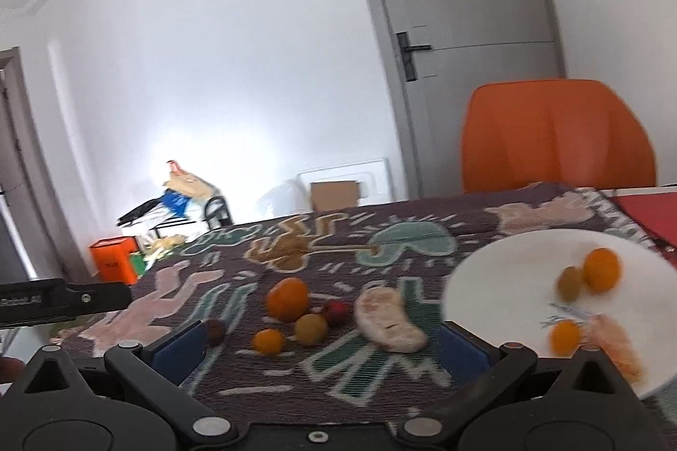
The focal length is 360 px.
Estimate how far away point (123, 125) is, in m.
1.980
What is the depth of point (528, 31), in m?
1.249
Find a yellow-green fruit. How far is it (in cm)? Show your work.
Location: (311, 327)
Edges: (294, 329), (328, 329)
Size in the image = 328 - 294 = 34 px
Real size: about 2.8 cm
Distance from the camera = focal length * real size / size in the image = 360 * 2.8 / 34 = 29.6 cm
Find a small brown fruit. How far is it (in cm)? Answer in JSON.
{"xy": [215, 330], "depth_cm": 31.4}
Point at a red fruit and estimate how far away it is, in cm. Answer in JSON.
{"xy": [335, 310], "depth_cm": 30.5}
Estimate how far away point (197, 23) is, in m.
1.611
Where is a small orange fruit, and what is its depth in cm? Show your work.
Location: (269, 340)
Edges: (256, 333), (282, 350)
Size in the image = sqrt((282 - 256)^2 + (350 - 333)^2) = 31 px
Real size: about 2.6 cm
Distance from the camera = focal length * real size / size in the image = 360 * 2.6 / 31 = 30.2 cm
